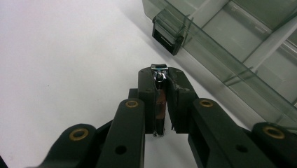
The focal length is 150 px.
What's the depth of the small metal nail clipper at (159, 101) in this frame? Answer in a sentence.
Answer: The distance from the camera to the small metal nail clipper at (159, 101) is 97 millimetres.
Which of point (143, 37) and point (266, 94) is at the greater distance from the camera? Answer in a sentence.
Answer: Checking point (143, 37) against point (266, 94), the farther from the camera turns out to be point (143, 37).
What is the depth value of point (95, 33)? Answer in a sentence.
Answer: The distance from the camera to point (95, 33) is 143 millimetres.
What is the distance between the camera and point (189, 43)? Answer in a sentence.
Answer: The camera is separated from point (189, 43) by 113 millimetres.
How far does the camera sit from point (45, 150)? Answer in a sentence.
Answer: From the lens, point (45, 150) is about 128 millimetres away.
How far off is point (231, 53) from whoever took this picture? Answer in a sentence.
Answer: The camera is separated from point (231, 53) by 129 millimetres.
Can you tell how far point (29, 135) is from the camera? Answer in a sentence.
Answer: From the lens, point (29, 135) is about 132 millimetres away.
